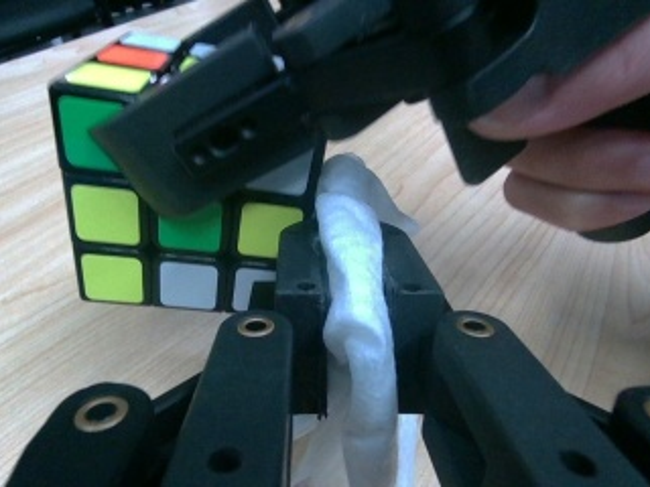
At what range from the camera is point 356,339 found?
8.7 centimetres

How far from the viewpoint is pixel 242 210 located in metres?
0.085

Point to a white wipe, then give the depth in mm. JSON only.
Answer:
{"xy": [358, 274], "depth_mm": 96}

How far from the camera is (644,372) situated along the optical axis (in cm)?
18.5

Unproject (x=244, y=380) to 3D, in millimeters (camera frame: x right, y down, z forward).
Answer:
(-13, 22, 70)

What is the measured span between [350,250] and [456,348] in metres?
0.032

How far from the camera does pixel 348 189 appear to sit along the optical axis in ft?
0.374

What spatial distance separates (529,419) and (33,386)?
17.5 cm

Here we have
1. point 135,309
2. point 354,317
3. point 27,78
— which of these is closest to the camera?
point 354,317

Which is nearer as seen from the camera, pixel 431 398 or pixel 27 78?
pixel 431 398

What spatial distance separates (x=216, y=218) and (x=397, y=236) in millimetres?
51

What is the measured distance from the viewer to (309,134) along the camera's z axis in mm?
70

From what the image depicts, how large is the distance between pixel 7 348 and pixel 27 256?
53 millimetres

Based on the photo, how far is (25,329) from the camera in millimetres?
180

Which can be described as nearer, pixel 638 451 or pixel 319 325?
pixel 638 451

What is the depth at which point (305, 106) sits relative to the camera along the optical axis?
66 millimetres

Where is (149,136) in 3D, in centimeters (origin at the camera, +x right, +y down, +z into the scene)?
(-2.8, -1.7, 6.8)

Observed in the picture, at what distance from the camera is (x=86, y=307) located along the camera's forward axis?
18.9 cm
